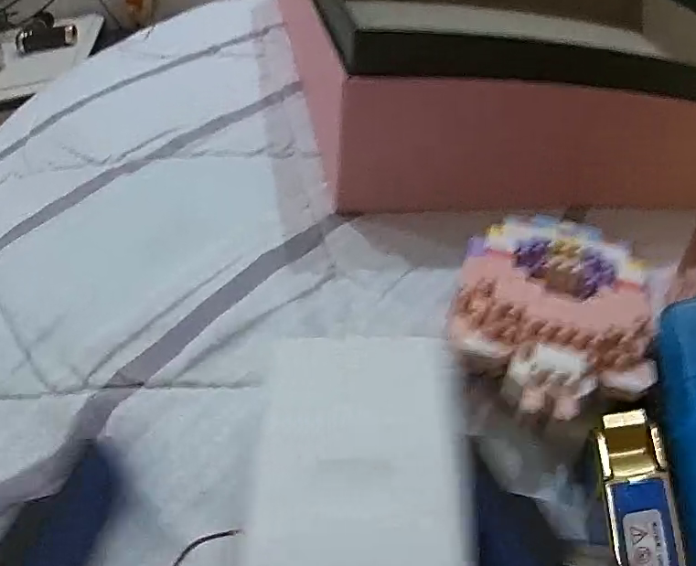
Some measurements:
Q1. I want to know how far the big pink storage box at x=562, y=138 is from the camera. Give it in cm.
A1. around 16.7 centimetres

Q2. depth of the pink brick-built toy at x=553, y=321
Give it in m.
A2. around 0.120 metres

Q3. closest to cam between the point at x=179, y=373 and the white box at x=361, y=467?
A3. the white box at x=361, y=467

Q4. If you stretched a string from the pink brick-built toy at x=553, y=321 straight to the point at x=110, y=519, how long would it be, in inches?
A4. around 4.0 inches

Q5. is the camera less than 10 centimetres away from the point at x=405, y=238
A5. no

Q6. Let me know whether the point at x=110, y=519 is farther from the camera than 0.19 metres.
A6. no

